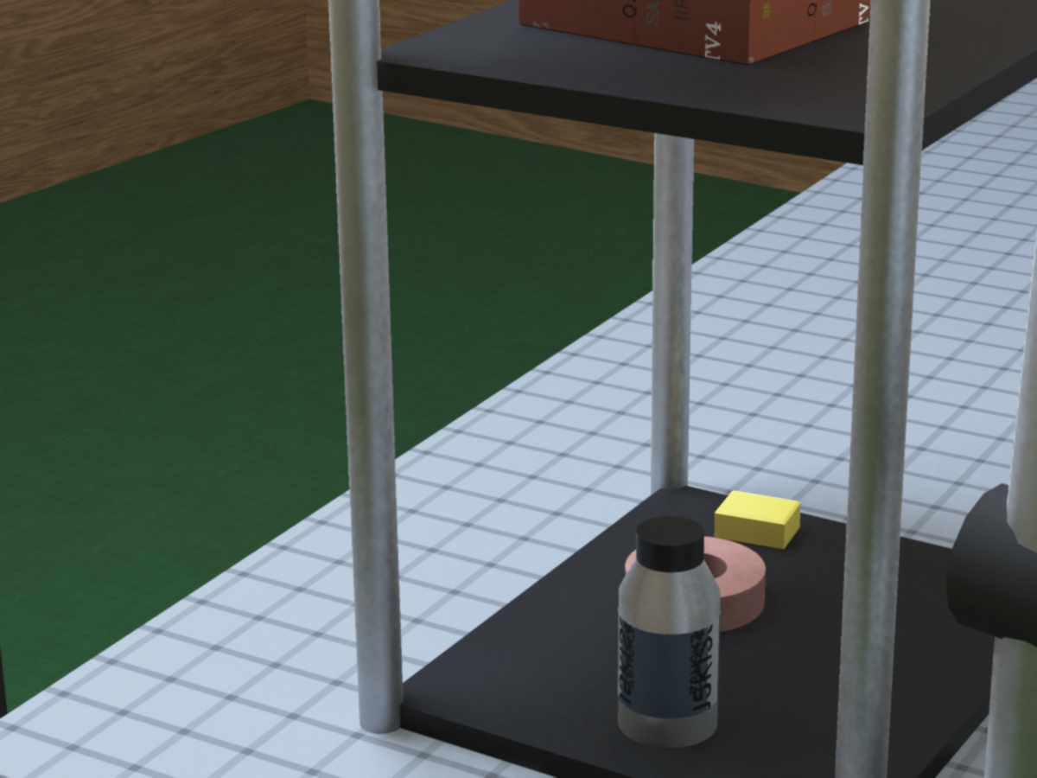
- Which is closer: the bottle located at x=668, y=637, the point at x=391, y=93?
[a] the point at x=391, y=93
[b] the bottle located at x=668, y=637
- b
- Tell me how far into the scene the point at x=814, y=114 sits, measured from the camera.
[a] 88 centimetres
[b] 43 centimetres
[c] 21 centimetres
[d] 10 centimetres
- a
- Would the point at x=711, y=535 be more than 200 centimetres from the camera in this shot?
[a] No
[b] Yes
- a
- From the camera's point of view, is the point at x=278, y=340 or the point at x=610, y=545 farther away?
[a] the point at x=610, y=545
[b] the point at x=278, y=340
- b
